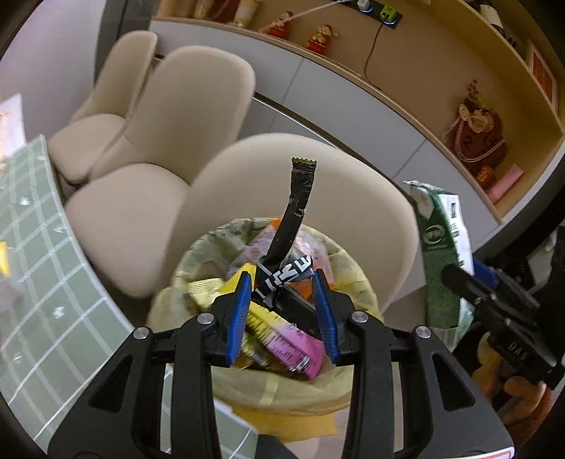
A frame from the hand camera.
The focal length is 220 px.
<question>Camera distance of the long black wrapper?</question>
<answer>0.126 meters</answer>
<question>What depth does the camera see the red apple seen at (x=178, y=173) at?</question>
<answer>I don't see the red apple anywhere in the frame.</answer>
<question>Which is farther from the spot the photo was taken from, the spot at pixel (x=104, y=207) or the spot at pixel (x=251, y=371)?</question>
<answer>the spot at pixel (x=104, y=207)</answer>
